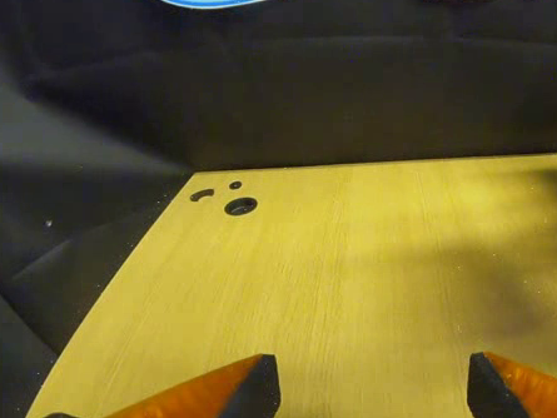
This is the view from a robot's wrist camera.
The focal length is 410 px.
Work out how far the desktop seen at (376,273) is from the camera's viewpoint. I need it in millimetres. Tell me briefly.
=> 453 mm.
Determine whether the surface at (404,149) or the surface at (79,310) is closer to the camera. Answer in a sentence.
=> The surface at (404,149) sits closer.
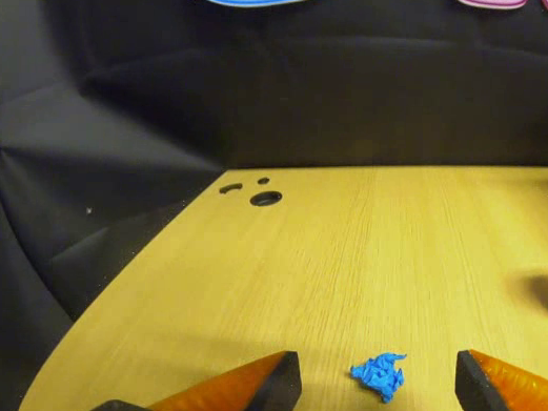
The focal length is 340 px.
Work out how far the surface at (89,270) is from the camera's viewpoint. I need it in millimetres. Tell me briefly.
=> 640 mm.
Determine whether the small blue crumpled paper seen at (380,374) or the wooden desktop seen at (330,262) is closer to the camera. Answer in a sentence.
=> The small blue crumpled paper sits closer.
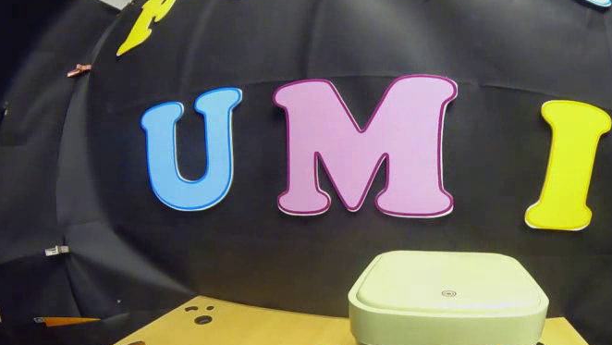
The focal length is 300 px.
Work out how far the surface at (294,50) is from the camera's viewpoint. I need it in millimetres. Tell me briefly.
=> 566 mm.
